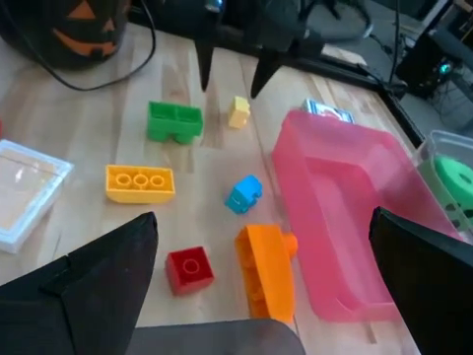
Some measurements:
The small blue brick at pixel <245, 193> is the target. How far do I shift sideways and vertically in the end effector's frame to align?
0.2 inches to the left and 3.3 inches down
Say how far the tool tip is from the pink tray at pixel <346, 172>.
15.8 inches
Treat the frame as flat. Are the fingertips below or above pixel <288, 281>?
above
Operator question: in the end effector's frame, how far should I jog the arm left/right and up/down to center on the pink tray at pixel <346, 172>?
5.8 inches to the right and 4.4 inches down
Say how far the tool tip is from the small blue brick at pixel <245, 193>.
9.0 inches
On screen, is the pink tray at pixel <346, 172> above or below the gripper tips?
above
